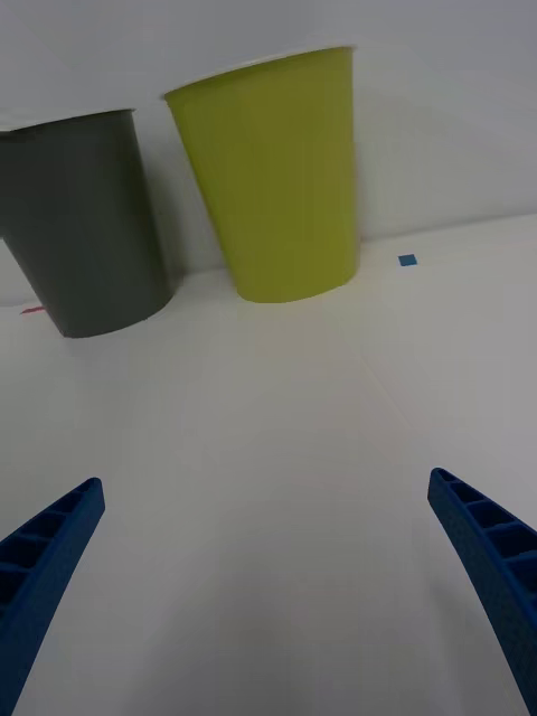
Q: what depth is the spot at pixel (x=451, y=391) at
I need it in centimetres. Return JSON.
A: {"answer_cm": 30.1}
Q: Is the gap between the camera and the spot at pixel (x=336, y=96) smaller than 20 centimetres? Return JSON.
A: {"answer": false}
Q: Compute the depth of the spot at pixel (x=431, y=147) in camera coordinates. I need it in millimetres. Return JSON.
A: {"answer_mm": 561}
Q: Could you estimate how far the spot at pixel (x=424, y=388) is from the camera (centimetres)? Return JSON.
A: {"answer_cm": 30.8}
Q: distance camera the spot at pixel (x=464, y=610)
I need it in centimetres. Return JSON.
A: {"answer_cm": 17.7}
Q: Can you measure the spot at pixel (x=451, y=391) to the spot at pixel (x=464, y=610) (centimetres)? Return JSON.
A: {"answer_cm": 15.4}
